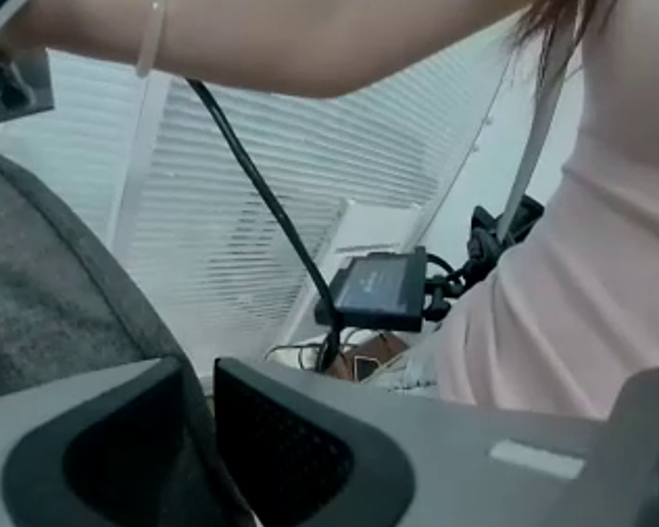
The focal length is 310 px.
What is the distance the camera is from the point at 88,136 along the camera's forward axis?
1.137 ft

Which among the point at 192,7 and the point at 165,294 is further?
the point at 165,294

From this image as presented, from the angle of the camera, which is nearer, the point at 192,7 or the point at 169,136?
the point at 192,7

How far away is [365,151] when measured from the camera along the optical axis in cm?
78.8

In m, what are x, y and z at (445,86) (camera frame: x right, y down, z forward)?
(0.361, -0.481, 0.856)

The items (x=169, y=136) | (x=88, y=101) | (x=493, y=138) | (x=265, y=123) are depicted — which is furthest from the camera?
(x=493, y=138)

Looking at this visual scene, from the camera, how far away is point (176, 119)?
42.6 centimetres

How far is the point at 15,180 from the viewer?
0.108m

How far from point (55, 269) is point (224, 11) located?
0.183 metres

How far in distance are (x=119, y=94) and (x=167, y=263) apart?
0.365 m

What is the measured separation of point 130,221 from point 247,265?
33.1cm

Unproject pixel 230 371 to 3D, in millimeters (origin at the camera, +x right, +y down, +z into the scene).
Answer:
(-32, 39, 106)

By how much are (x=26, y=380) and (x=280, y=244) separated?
721mm

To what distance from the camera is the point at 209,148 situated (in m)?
0.502

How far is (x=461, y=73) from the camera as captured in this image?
34.57 inches

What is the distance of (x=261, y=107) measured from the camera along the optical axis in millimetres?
519

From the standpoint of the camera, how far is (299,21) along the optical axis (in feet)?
0.560

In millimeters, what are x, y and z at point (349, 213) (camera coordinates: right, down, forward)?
(45, -107, 706)

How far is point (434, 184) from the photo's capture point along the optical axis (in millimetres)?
1139

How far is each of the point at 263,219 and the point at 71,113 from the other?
0.460m

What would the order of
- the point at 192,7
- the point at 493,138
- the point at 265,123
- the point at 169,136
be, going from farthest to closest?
1. the point at 493,138
2. the point at 265,123
3. the point at 169,136
4. the point at 192,7

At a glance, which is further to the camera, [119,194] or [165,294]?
[165,294]

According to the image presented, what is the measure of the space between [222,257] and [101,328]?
1.981 ft
